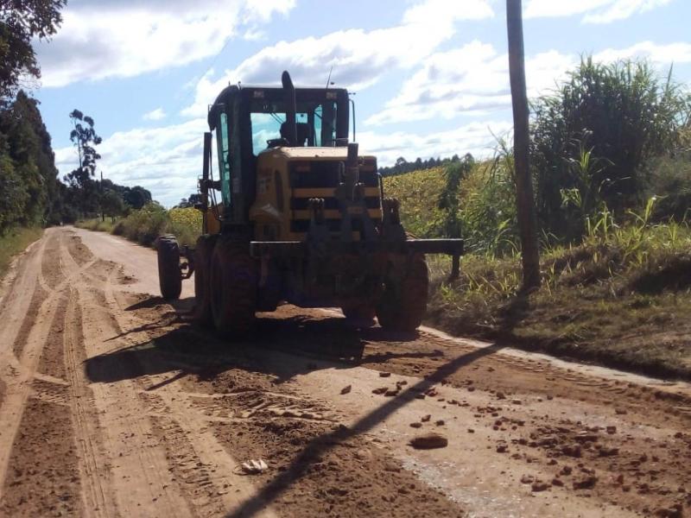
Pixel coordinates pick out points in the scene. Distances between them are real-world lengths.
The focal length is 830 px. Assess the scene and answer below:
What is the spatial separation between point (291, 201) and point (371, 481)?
5.22 meters

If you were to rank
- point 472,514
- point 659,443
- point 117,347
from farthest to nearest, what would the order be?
point 117,347 → point 659,443 → point 472,514

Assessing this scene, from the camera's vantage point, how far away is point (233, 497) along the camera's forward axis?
4867 mm

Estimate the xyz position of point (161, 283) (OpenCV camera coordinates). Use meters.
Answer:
(-3.37, 0.45, 15.21)

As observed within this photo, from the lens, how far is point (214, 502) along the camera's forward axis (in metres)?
4.82

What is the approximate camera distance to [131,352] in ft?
32.6

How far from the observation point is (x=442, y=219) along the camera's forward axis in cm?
1927

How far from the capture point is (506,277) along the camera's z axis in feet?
38.7

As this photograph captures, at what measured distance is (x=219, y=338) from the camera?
10.5 metres

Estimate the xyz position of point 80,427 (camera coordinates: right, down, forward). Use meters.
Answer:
(-2.11, 1.35, 6.65)

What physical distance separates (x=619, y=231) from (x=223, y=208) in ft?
18.5

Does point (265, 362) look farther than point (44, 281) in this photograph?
No

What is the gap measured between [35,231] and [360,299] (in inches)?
2053

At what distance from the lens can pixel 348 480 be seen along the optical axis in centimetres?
495

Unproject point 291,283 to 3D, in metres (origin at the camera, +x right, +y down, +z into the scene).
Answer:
(-0.62, 0.28, 9.55)

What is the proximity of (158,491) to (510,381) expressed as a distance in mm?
3517

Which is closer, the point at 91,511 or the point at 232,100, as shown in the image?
the point at 91,511

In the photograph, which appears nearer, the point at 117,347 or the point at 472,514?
the point at 472,514

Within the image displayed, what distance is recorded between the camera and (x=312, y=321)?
11.7 meters

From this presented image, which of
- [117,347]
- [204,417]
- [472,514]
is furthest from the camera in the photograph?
[117,347]

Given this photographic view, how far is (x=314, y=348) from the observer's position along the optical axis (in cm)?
950

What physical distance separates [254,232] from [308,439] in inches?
208

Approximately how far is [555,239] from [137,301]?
751 cm
